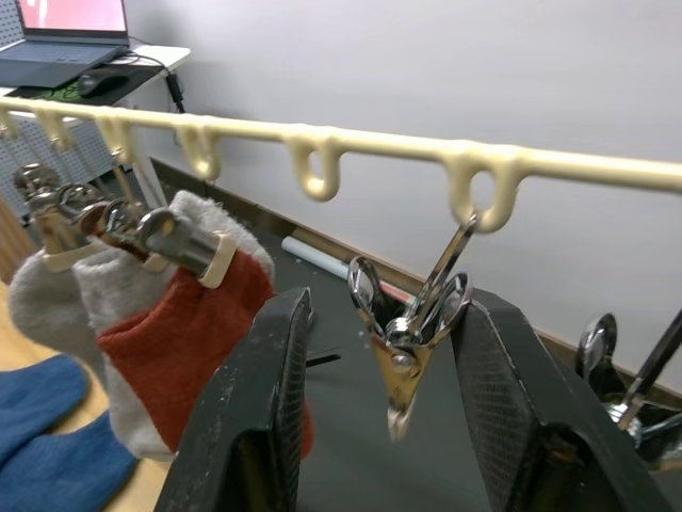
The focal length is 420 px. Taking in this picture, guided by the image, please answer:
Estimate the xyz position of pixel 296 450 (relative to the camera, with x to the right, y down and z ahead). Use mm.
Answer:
(-8, 34, 71)

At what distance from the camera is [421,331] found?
0.089 metres

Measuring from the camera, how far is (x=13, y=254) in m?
0.429

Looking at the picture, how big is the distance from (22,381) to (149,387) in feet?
0.790

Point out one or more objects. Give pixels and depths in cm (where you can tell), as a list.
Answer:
- free metal clip [410, 336]: 8.8 cm
- laptop [64, 16]

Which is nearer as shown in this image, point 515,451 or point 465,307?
point 515,451

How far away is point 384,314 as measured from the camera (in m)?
0.097

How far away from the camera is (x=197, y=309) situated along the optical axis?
0.167 m

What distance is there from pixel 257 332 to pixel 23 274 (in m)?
0.158

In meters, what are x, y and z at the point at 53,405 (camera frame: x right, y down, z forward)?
(-0.224, 0.118, 0.316)

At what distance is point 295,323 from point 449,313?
0.034 meters

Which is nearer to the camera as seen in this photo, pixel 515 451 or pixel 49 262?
pixel 515 451

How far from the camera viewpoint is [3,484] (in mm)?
279

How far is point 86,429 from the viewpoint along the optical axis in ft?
0.997

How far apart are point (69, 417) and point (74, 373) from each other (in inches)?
1.36

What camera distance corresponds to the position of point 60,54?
986 millimetres

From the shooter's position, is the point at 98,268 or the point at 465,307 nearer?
the point at 465,307

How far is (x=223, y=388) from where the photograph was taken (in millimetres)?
65
